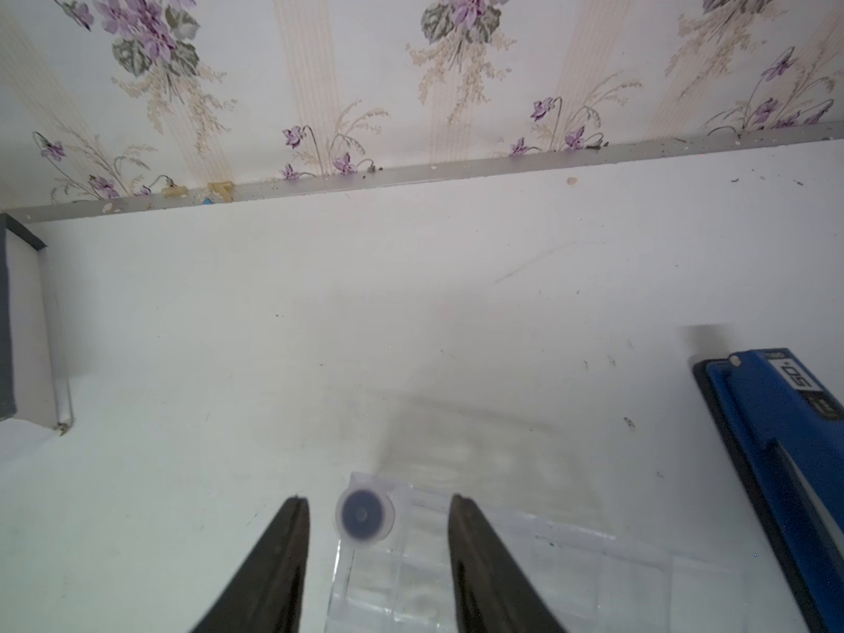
Query: What's the sideways correction so the jaws line up with the lilac lipstick at column 364, row 516? Use cm. Format: JSON Count right as positive.
Result: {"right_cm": -0.3}
Query: By how much should the gripper move forward to bring its tips level with the lilac lipstick at column 364, row 516? Use cm. Format: JSON
Result: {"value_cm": 0.8}
